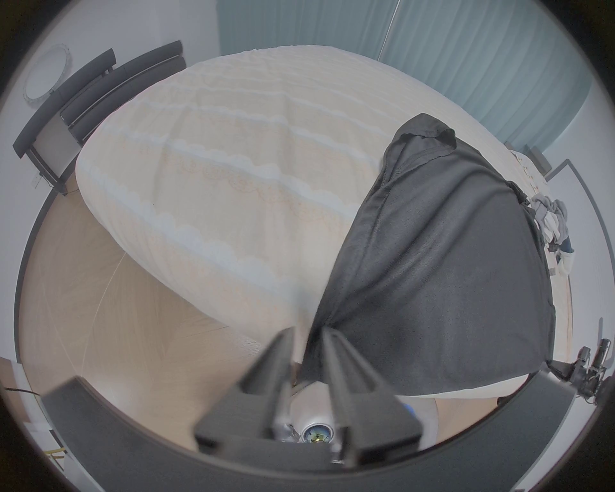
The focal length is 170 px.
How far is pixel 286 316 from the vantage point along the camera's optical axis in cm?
9.7

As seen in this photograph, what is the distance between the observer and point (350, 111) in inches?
7.72

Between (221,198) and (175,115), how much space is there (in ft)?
0.587

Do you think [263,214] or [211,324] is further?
[211,324]

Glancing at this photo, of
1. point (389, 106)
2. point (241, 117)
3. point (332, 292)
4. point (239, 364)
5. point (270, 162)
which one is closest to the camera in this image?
point (332, 292)

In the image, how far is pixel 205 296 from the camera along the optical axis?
10.1cm

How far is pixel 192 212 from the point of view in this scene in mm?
109

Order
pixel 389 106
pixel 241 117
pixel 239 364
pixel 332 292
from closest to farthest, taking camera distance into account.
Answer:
1. pixel 332 292
2. pixel 241 117
3. pixel 389 106
4. pixel 239 364

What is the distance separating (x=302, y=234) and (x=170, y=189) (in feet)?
0.391

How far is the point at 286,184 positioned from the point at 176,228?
0.092m

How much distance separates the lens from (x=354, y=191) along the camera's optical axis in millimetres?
137

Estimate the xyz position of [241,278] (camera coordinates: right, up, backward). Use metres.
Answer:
(-0.041, -0.021, -0.100)

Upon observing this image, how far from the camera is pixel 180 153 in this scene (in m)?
0.127

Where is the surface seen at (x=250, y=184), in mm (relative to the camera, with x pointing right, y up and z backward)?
(-45, 48, -123)

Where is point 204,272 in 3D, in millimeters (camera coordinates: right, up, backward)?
(-68, -18, -99)

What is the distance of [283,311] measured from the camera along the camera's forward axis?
0.098 metres

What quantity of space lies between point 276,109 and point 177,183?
0.489 feet

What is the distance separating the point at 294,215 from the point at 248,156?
7.5cm

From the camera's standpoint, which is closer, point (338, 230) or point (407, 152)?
point (338, 230)

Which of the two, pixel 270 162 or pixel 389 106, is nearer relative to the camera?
pixel 270 162

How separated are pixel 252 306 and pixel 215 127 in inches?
7.35

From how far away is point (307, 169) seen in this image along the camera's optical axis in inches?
5.45

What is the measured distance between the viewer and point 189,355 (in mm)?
379
